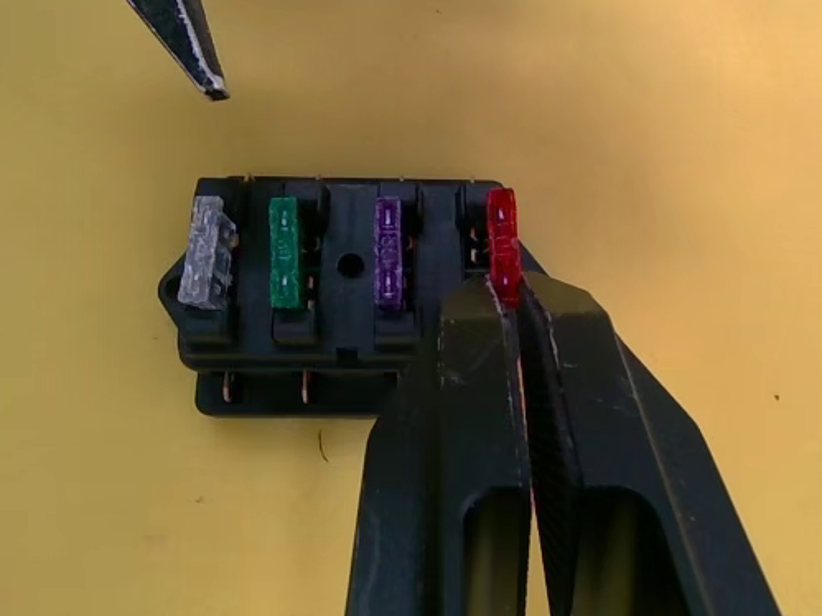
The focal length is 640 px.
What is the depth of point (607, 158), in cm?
15.7
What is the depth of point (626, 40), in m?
0.168
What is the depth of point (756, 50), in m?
0.168
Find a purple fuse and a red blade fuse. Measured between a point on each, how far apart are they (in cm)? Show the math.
Purple fuse: pixel (389, 208), depth ~ 13.0 cm
Red blade fuse: pixel (506, 261), depth ~ 10.9 cm
Difference across the image ~ 2.4 cm
Depth difference = 13.0 - 10.9 = 2.1 cm
Total distance = sqrt(difference across the image**2 + depth difference**2) = sqrt(2.4**2 + 2.1**2) = 3.2 cm
